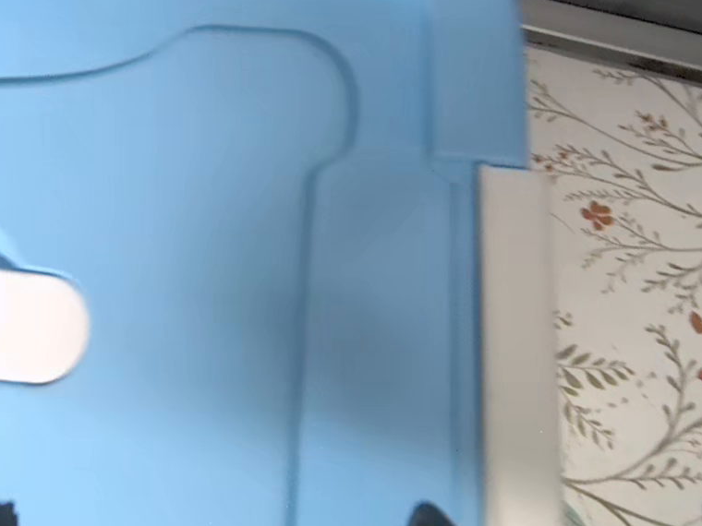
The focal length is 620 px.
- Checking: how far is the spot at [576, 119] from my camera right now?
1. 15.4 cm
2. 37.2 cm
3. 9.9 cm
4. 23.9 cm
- 2
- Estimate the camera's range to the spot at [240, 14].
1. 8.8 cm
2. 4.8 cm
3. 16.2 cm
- 3
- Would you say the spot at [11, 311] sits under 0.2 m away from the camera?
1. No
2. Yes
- 2
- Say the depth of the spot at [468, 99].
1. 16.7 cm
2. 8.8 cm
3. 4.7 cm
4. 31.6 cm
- 1
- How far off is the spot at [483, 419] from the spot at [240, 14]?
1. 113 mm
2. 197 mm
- 1
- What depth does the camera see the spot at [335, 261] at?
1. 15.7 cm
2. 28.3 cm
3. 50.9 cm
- 1
